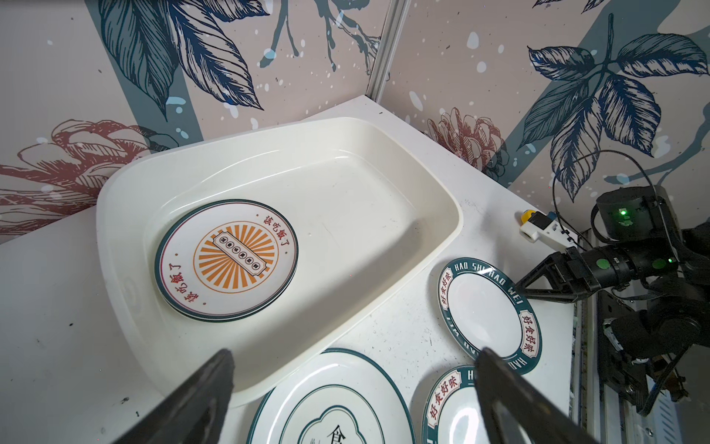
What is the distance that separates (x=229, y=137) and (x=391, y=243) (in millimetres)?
318

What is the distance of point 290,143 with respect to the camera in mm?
473

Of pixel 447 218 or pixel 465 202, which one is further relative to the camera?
pixel 465 202

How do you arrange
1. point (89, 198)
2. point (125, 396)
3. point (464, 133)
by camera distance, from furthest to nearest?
point (464, 133)
point (89, 198)
point (125, 396)

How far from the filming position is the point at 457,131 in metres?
0.749

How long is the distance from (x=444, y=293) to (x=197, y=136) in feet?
1.668

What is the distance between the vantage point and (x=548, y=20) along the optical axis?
1.693 feet

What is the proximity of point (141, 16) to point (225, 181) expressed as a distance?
218 millimetres

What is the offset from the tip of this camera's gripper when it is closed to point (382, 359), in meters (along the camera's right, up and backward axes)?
(0.040, -0.131, -0.246)

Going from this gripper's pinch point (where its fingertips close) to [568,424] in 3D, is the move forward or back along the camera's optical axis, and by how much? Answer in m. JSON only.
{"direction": "back", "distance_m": 0.033}

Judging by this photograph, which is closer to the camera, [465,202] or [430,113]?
[465,202]

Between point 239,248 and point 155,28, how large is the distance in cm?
29.6

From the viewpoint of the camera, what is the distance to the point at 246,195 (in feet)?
1.441

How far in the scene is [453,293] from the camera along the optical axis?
1.406 feet

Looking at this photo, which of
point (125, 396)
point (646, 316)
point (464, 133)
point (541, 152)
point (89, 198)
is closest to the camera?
point (125, 396)

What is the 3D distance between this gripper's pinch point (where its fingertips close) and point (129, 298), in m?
0.258

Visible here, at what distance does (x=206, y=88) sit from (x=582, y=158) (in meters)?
0.824

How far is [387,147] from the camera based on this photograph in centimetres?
52.1

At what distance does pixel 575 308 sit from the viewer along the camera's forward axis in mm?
487

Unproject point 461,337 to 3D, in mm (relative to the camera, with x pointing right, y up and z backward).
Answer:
(159, -166, -366)

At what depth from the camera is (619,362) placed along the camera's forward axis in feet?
1.376

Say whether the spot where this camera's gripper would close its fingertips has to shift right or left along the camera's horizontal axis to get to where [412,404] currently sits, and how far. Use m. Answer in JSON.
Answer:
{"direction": "right", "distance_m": 0.077}

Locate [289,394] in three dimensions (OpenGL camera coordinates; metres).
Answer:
(-0.072, -0.188, -0.283)

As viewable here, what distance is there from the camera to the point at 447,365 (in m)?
0.358

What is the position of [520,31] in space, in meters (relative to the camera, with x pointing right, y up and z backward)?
(0.370, 0.384, -0.551)

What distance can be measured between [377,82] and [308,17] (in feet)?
1.154
